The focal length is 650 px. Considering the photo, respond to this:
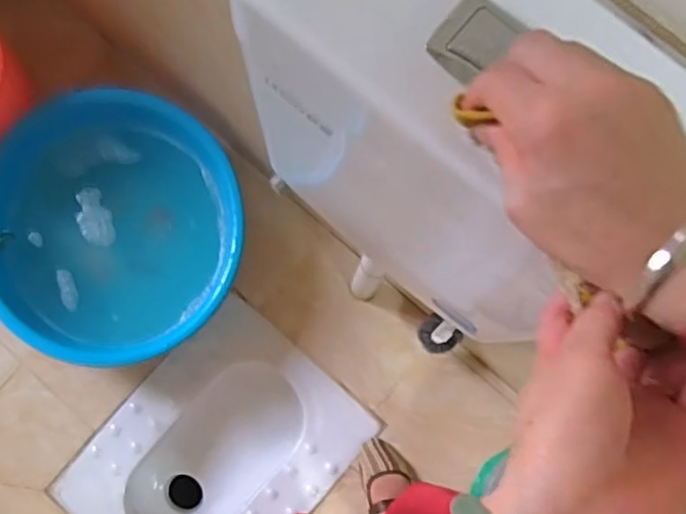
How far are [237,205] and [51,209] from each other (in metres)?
0.36

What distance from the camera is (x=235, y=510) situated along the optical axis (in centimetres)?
130.0

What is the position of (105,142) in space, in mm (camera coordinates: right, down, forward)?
(-456, -216, 1223)

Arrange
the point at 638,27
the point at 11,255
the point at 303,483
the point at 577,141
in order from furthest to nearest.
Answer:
the point at 303,483 > the point at 11,255 > the point at 638,27 > the point at 577,141

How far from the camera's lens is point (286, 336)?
4.228 ft

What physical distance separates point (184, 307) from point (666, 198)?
102.3 centimetres

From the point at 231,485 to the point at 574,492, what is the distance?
46.72 inches

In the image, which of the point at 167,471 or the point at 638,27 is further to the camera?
the point at 167,471

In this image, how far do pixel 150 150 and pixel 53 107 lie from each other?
19.0cm

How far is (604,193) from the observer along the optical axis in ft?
0.94

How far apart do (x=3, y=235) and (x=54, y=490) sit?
519mm

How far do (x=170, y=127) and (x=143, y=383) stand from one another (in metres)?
0.50

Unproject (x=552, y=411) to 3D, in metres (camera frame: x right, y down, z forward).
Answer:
(0.080, 0.062, 0.264)

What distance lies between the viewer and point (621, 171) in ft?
0.94

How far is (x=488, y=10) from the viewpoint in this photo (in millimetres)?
386

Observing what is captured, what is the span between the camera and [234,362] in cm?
129.7

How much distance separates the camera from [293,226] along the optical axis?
1304 mm

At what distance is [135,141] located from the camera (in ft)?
4.04

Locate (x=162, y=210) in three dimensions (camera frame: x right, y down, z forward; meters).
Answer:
(-0.349, -0.088, 1.231)

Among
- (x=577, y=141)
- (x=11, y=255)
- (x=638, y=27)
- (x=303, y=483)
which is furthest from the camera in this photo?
(x=303, y=483)

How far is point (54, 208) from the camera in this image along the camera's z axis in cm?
118.4

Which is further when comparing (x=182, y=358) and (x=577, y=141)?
(x=182, y=358)

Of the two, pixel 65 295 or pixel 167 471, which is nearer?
pixel 65 295
